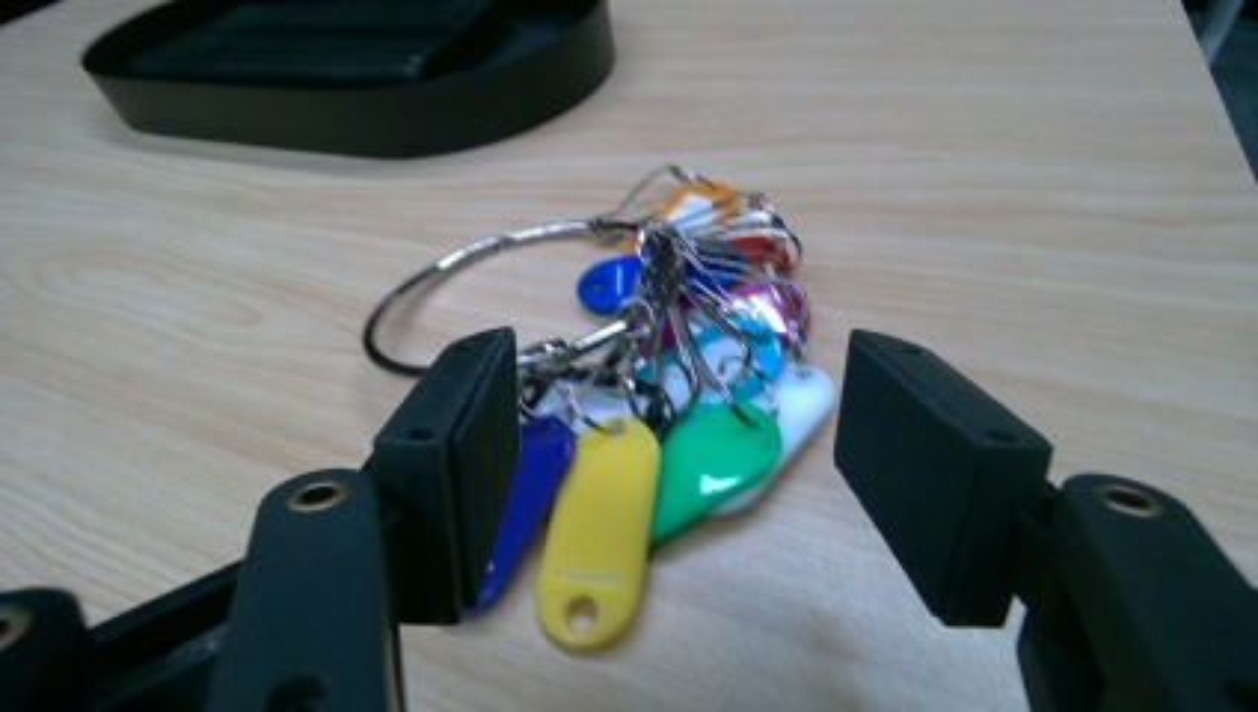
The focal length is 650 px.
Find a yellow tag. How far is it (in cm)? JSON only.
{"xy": [594, 523], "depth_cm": 12.7}
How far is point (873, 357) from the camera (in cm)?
9.0
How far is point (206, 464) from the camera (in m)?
0.17
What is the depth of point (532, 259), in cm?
20.7
